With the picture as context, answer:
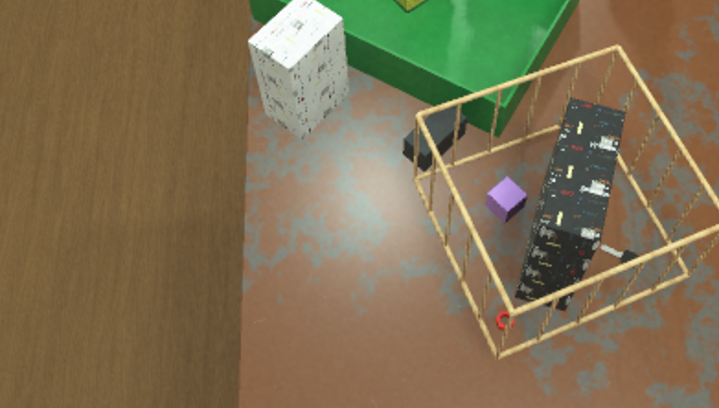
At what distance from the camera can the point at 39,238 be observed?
1.990m

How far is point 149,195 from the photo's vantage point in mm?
2023

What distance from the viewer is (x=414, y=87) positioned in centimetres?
111.8

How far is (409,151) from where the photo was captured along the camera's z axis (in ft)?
3.546

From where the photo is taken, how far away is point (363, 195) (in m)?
1.081

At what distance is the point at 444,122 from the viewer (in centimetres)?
107.4

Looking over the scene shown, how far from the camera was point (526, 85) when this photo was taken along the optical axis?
43.89 inches

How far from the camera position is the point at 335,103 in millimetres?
1131

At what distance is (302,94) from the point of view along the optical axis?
1.038 metres
